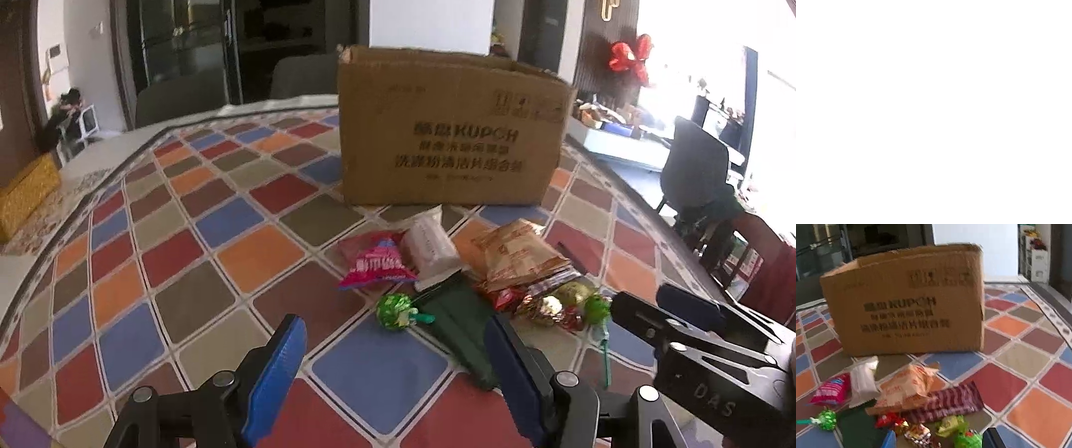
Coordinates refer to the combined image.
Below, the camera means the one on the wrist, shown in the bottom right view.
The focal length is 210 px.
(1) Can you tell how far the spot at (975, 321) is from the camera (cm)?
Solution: 27.7 cm
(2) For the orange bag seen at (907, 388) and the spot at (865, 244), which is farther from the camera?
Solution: the spot at (865, 244)
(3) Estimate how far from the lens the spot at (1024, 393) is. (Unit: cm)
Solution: 22.4 cm
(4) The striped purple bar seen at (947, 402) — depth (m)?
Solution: 0.215 m
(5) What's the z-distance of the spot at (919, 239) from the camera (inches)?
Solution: 59.6 in
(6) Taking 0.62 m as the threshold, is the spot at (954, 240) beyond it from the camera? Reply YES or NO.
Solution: YES
